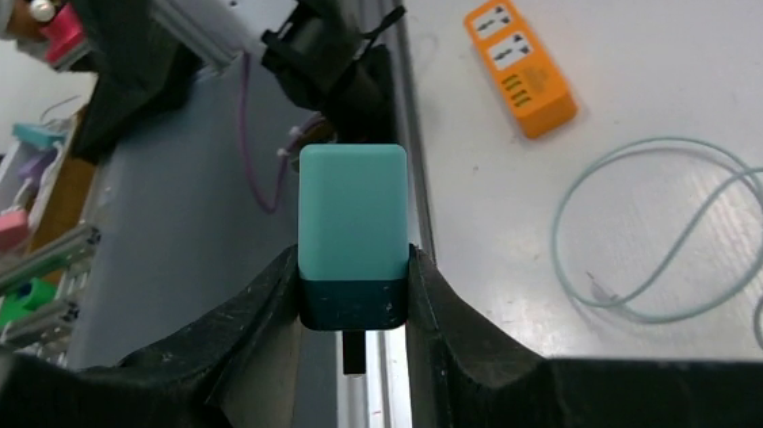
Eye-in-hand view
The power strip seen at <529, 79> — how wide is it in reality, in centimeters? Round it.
5 centimeters
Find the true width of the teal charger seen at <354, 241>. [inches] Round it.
1 inch
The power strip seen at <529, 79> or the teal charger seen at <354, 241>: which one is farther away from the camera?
The power strip
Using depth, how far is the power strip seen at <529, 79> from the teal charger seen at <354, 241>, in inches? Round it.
14 inches
